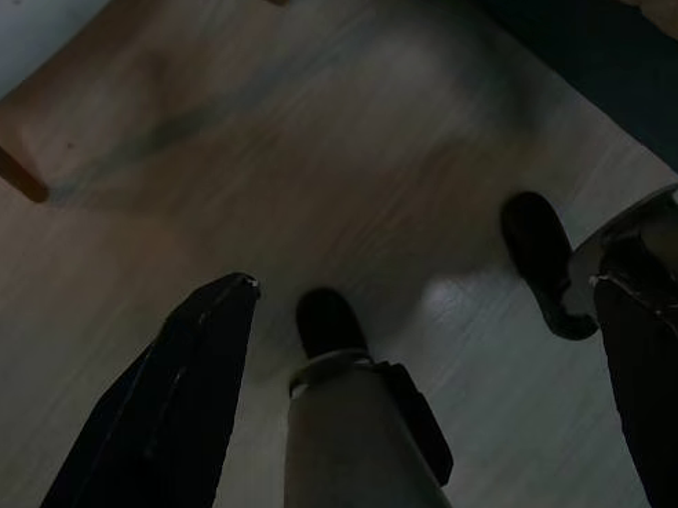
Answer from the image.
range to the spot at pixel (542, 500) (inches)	27.9
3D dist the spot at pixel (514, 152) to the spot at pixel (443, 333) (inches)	9.4
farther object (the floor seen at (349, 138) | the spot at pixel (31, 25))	floor seen at (349, 138)
